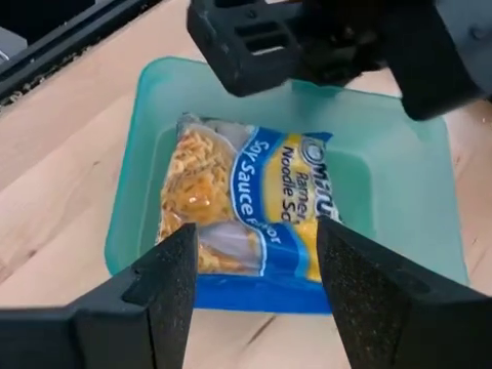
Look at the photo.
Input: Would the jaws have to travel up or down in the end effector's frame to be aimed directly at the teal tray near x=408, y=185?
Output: Down.
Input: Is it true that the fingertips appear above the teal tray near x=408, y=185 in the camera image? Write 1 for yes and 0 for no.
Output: 0.
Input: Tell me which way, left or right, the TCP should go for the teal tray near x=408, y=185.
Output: Right.
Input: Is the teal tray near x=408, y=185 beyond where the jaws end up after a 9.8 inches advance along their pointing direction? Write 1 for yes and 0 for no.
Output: 0
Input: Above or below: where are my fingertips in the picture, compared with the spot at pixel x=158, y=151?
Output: Below.
